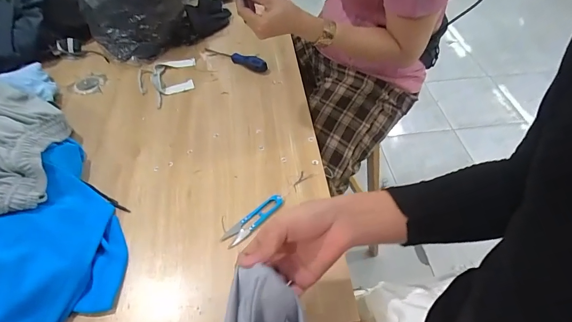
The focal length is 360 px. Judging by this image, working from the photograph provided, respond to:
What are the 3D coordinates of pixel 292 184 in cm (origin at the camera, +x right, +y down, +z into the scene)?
(1.1, 4.2, 63.4)

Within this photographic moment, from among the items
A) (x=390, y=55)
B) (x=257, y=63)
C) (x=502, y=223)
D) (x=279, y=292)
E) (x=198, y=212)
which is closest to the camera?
(x=279, y=292)

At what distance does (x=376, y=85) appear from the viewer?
2.566 ft

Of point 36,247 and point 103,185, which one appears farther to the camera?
point 103,185

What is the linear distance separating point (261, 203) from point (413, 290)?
10.63 inches

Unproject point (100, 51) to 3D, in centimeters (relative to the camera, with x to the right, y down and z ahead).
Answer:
(-48.6, -28.7, 93.1)

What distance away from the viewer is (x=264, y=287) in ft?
1.24

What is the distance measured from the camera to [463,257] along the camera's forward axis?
47.9 cm

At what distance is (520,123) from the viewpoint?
1.92 metres

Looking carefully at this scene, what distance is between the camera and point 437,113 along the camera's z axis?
1954 mm

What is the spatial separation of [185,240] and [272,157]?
0.23 metres

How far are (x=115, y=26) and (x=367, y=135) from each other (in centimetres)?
64.6

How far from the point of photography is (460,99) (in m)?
2.04

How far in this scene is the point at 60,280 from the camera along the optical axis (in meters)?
0.49

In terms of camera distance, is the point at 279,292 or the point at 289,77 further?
the point at 289,77

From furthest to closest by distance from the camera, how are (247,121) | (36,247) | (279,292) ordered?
(247,121), (36,247), (279,292)

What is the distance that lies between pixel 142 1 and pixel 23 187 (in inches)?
19.24

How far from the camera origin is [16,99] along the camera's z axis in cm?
67.3

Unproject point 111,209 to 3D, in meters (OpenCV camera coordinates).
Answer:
(-0.297, 0.083, 0.605)

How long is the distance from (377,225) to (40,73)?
0.84 metres

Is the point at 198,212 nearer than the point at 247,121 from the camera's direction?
Yes

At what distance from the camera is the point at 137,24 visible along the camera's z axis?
33.08 inches

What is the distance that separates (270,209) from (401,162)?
1.32 meters
